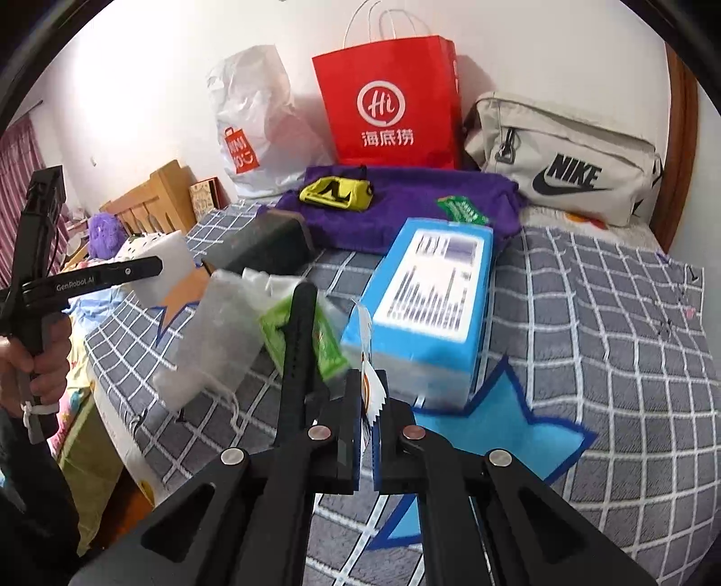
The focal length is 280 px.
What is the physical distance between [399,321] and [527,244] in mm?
230

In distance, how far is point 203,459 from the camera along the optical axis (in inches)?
7.18

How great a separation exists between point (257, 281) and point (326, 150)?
0.38 metres

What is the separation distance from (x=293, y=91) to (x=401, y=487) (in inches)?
28.41

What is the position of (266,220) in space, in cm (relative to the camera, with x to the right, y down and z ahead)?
(-12.5, -10.9, 32.2)

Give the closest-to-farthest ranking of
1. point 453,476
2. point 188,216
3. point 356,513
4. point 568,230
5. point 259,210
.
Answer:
point 453,476, point 356,513, point 568,230, point 259,210, point 188,216

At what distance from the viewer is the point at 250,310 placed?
0.813 feet

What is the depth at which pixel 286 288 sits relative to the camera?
0.823 ft

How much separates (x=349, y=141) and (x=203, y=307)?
39.7cm

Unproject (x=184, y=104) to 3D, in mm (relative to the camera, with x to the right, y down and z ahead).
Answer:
(-600, -670, 580)

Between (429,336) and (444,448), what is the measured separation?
10.5 cm

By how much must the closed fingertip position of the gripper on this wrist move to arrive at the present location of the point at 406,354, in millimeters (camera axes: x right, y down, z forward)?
(23, -8, 37)

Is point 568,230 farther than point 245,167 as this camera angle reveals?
No

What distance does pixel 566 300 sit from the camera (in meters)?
0.22

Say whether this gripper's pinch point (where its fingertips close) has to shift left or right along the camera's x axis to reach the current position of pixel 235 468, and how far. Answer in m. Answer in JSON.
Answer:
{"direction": "left", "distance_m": 0.036}

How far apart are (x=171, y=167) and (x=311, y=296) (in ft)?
3.22

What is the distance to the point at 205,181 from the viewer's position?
0.77m

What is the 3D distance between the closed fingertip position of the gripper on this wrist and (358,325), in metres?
0.07

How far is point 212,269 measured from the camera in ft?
0.90

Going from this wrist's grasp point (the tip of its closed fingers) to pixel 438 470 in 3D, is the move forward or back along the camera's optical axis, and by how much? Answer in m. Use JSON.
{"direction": "back", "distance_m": 0.068}

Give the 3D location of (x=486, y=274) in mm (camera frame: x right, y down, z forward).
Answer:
(94, -26, 202)

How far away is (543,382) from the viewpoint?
181 mm

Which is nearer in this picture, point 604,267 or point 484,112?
point 604,267

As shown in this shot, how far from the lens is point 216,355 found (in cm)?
23.2

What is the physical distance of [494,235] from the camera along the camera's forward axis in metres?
0.25

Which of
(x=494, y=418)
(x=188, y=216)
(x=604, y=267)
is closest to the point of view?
(x=494, y=418)

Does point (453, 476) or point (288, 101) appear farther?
point (288, 101)
